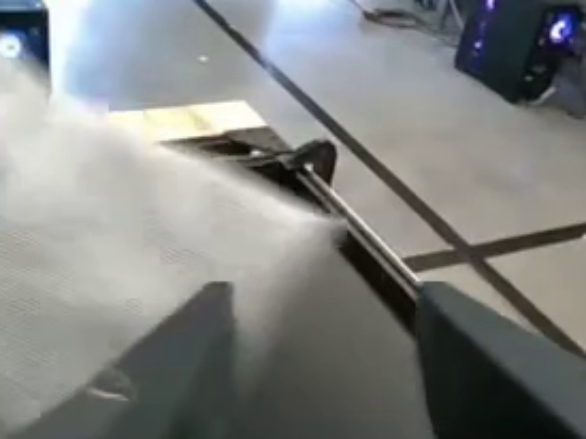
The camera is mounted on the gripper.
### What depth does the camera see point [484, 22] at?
3.38 metres or so.

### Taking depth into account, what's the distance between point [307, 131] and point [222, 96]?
About 0.40 metres, straight-line.

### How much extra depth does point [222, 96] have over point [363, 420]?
2.32 metres farther.

